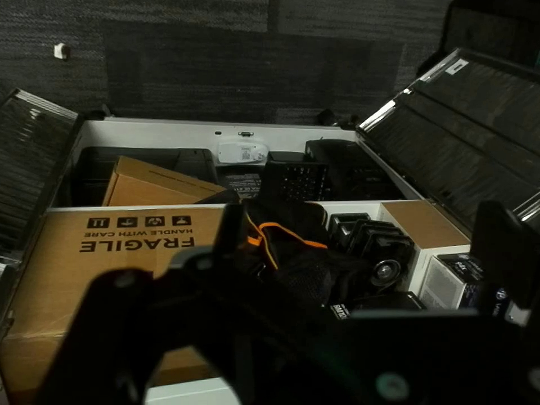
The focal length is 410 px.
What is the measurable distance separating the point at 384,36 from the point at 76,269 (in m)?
1.260

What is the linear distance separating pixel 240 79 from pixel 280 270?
33.60 inches

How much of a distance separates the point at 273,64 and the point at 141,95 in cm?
44.2

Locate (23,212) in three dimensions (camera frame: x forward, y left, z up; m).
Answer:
(0.734, 0.417, -0.018)

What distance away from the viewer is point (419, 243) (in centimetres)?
81.9

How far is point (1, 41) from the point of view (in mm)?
1225

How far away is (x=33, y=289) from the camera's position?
0.606 meters

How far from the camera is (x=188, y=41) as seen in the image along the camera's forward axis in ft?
4.325

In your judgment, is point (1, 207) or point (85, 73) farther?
point (85, 73)

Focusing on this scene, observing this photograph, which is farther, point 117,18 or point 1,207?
point 117,18

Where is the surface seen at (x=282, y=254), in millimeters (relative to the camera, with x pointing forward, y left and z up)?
(775, -24, -98)

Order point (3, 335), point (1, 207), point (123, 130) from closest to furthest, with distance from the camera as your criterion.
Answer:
1. point (3, 335)
2. point (1, 207)
3. point (123, 130)

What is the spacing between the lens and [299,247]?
79.5cm

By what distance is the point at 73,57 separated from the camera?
1276 mm

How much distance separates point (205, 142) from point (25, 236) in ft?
2.086

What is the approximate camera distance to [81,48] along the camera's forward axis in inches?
49.96

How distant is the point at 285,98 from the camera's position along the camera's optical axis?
57.69 inches

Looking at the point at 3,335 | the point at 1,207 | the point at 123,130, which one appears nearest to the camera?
the point at 3,335

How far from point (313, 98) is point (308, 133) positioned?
0.239 metres

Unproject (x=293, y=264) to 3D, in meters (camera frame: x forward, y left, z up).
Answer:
(0.759, -0.045, -0.115)

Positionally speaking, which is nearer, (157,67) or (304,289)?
(304,289)

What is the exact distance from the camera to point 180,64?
4.411 feet

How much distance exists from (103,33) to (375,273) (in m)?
1.051
